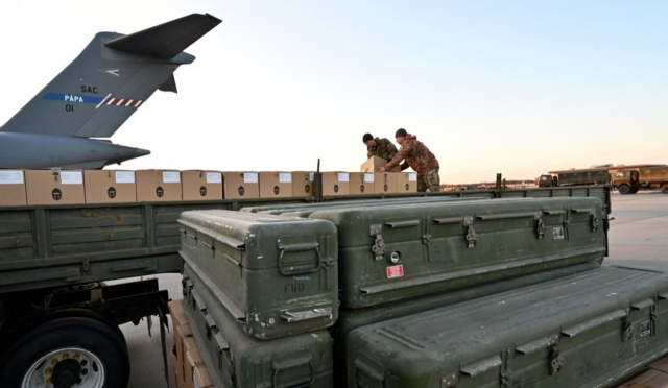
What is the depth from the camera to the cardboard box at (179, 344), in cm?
323.1
